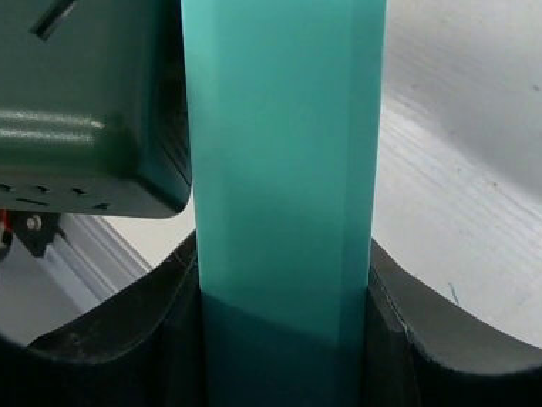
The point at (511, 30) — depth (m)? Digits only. 0.245
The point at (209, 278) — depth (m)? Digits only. 0.098
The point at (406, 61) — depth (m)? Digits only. 0.278
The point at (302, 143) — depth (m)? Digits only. 0.087
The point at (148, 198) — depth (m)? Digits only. 0.097
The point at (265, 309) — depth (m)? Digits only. 0.100
